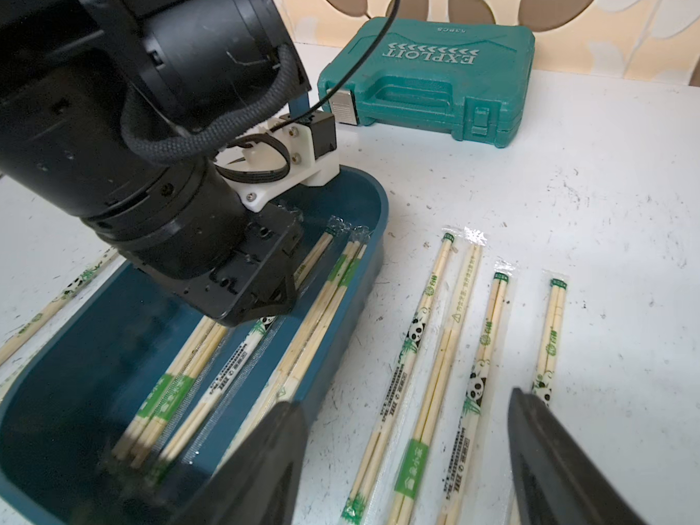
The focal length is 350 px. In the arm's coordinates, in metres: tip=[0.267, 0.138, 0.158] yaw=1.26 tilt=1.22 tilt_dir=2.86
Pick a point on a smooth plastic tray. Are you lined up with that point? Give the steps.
Smooth plastic tray: pixel (79, 392)
Going straight down, the gripper lands at: (420, 503)
Offset right in the image ≈ -0.222 m
Offset up in the image ≈ 0.050 m
Image right, in the arm's axes = (cos(yaw), sin(yaw)) = (cos(1.26), sin(1.26)) = (0.306, 0.952)
Image up, in the arm's axes = (-sin(yaw), cos(yaw)) = (-0.952, 0.306)
Move = offset right × image right + offset up × image up = -0.222 × (0.306, 0.952) + 0.050 × (-0.952, 0.306) = (-0.116, -0.196) m
Target = tip + move = (0.267, 0.138) + (-0.116, -0.196) = (0.151, -0.058) m
Length of the move = √((-0.116)² + (-0.196)²) = 0.228 m
Lined up (within 0.02 m)? 0.228 ≥ 0.02, so no
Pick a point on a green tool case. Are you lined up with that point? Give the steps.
Green tool case: pixel (445, 76)
Going straight down, the gripper lands at: (420, 503)
Offset right in the image ≈ 0.041 m
Offset up in the image ≈ 0.365 m
Image right, in the arm's axes = (cos(yaw), sin(yaw)) = (cos(1.26), sin(1.26)) = (0.306, 0.952)
Image up, in the arm's axes = (-sin(yaw), cos(yaw)) = (-0.952, 0.306)
Move = offset right × image right + offset up × image up = 0.041 × (0.306, 0.952) + 0.365 × (-0.952, 0.306) = (-0.335, 0.151) m
Target = tip + move = (0.267, 0.138) + (-0.335, 0.151) = (-0.068, 0.289) m
Length of the move = √((-0.335)² + 0.151²) = 0.367 m
Lined up (within 0.02 m)? 0.367 ≥ 0.02, so no
